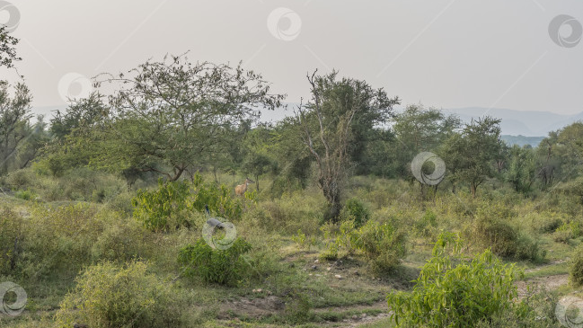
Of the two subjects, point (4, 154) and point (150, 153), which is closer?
point (150, 153)

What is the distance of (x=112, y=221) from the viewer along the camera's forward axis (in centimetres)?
1137

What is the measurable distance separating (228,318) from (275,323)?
74 cm

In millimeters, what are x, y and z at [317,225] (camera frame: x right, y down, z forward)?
(823, 1943, 16626)

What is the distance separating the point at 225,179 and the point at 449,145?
12884mm

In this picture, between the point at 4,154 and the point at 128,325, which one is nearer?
the point at 128,325

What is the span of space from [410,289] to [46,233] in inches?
289

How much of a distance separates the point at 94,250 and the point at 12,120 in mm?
25239

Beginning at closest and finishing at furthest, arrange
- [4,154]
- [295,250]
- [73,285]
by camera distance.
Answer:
[73,285], [295,250], [4,154]

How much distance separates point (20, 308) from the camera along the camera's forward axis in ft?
24.4

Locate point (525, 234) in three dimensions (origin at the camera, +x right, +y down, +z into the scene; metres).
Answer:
(6.62, 2.01, 15.03)

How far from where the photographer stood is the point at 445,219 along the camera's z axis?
18295mm

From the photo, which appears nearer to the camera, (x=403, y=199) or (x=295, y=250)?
(x=295, y=250)

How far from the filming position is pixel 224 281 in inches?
377

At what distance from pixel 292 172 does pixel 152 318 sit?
875 inches

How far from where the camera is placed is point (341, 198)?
62.2 ft

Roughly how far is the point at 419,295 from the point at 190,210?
7884 millimetres

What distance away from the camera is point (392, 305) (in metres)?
6.31

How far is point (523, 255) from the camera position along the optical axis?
566 inches

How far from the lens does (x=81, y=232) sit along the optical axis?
10.4 m

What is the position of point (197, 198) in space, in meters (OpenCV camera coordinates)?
(-2.35, 0.85, 12.93)

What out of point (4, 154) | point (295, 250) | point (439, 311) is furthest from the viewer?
point (4, 154)

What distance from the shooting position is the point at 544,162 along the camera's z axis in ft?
144
